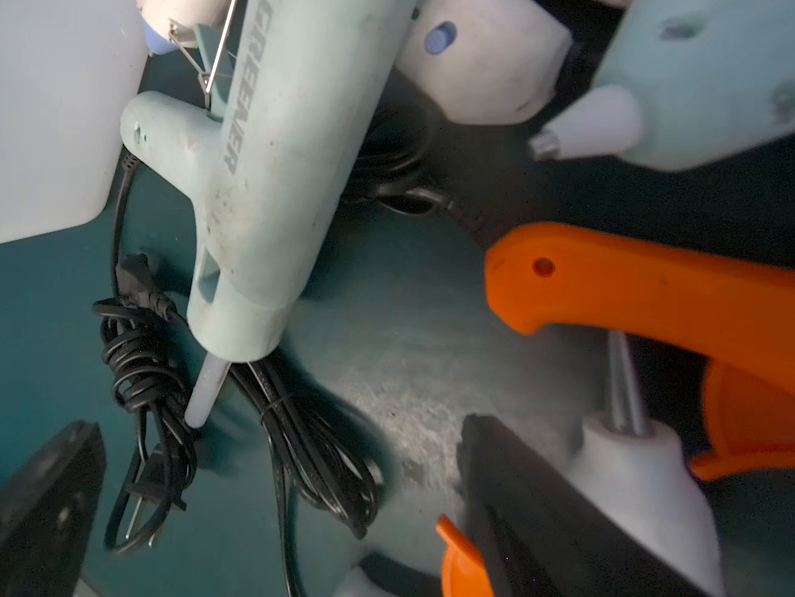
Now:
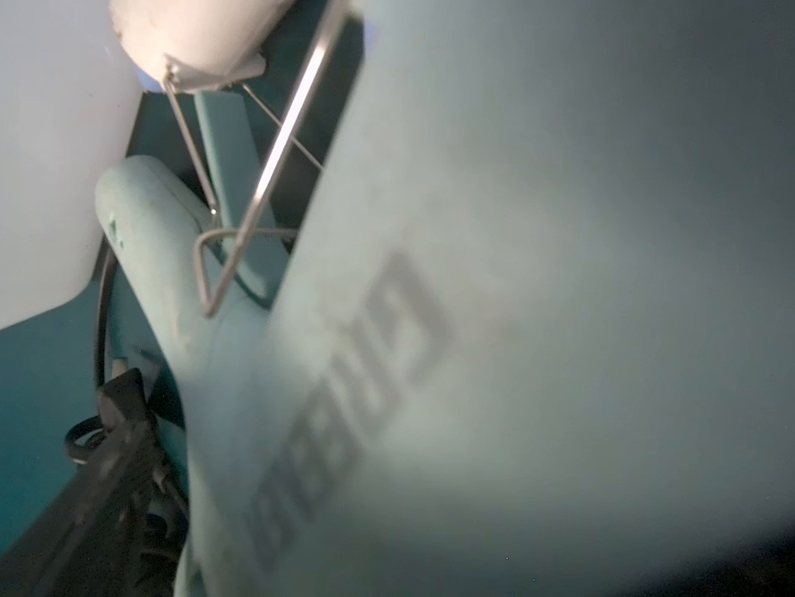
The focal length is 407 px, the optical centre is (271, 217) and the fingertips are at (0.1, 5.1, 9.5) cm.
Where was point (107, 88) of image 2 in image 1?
[122, 53]
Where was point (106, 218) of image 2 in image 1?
[130, 129]
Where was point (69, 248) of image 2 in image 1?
[92, 171]
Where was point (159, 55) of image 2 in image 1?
[165, 19]
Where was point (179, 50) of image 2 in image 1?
[177, 15]
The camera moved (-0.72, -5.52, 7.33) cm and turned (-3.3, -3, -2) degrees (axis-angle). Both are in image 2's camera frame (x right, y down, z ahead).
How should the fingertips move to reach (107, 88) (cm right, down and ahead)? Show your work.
Same point in image 1: (122, 53)
Lens distortion: small, but non-square pixels can throw off triangulation
Depth by eye: about 14.8 cm
Right of the camera: about -6.0 cm
Down from the camera: about -4.4 cm
Offset = (right, down, depth) - fingertips = (-6.0, -4.4, 14.8) - (0.1, 5.1, 9.5) = (-6.1, -9.5, 5.3) cm
Between the fingers? no
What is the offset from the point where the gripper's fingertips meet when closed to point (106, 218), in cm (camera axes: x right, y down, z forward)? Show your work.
Same point in image 1: (130, 129)
Lens distortion: small, but non-square pixels can throw off triangulation
Depth by eye: about 12.3 cm
Right of the camera = (x - centre x) * depth / focal length = (106 - 271) * 12.3 / 407 = -5.0 cm
Down from the camera = (y - centre y) * depth / focal length = (218 - 217) * 12.3 / 407 = 0.0 cm
Offset = (right, down, depth) - fingertips = (-5.0, 0.0, 12.3) - (0.1, 5.1, 9.5) = (-5.1, -5.1, 2.8) cm
Between the fingers? no
